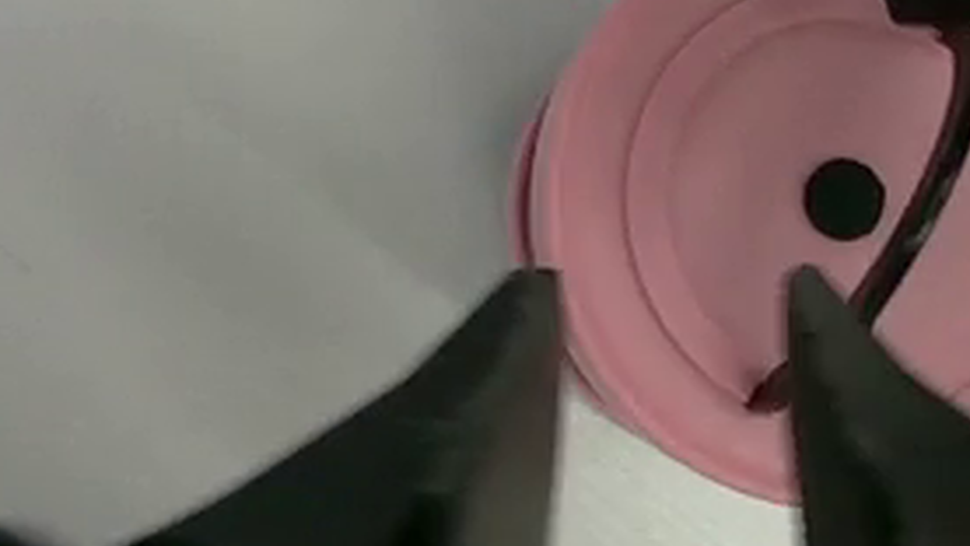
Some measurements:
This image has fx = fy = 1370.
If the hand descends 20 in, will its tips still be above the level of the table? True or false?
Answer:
false
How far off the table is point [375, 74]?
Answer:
0 in
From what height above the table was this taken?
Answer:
16 in
